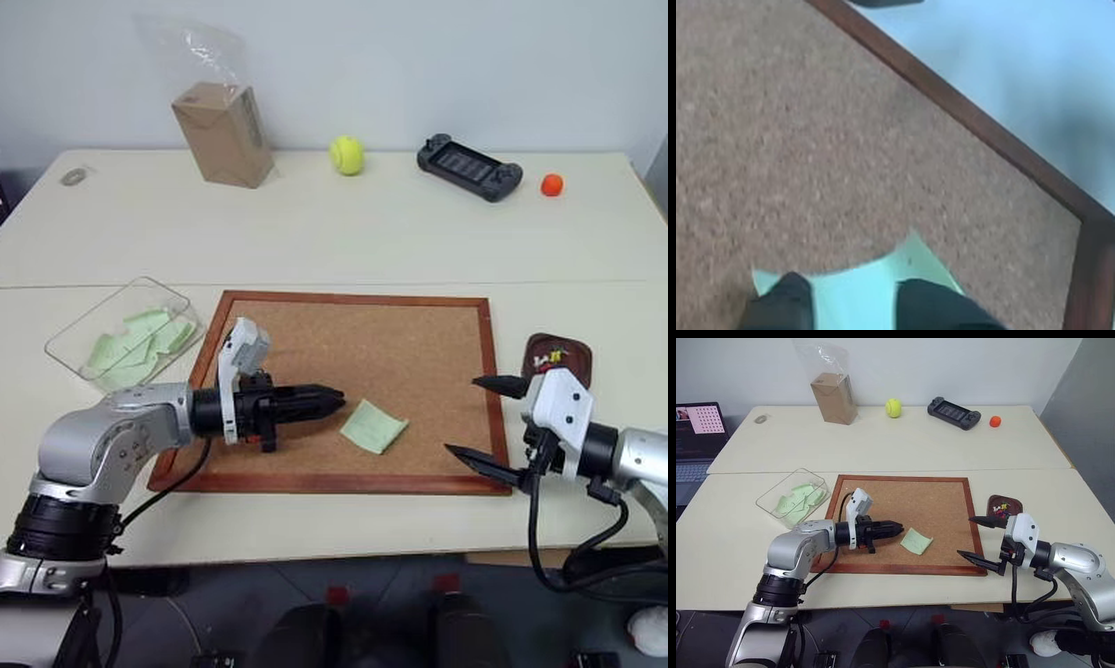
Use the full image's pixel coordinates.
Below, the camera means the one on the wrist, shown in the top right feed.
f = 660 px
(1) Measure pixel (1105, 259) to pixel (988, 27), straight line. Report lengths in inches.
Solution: around 7.0 in
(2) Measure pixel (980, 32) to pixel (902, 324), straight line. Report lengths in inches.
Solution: around 12.4 in
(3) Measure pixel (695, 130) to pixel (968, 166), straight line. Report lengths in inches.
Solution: around 4.5 in
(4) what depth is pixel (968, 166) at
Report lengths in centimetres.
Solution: around 25.7 cm
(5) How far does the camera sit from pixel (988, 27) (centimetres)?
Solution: around 39.9 cm
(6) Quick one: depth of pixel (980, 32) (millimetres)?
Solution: around 385 mm
